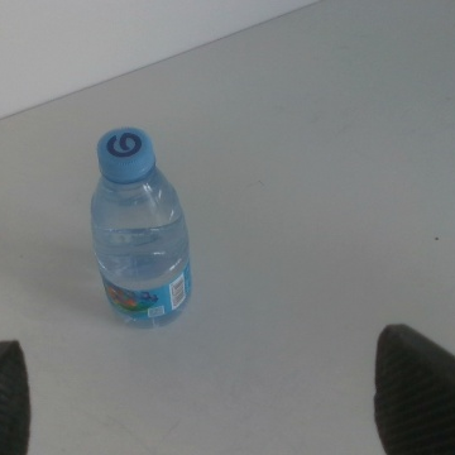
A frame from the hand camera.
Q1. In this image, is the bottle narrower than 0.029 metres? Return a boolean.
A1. false

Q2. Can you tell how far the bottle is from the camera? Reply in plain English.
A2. Depth: 0.360 metres.

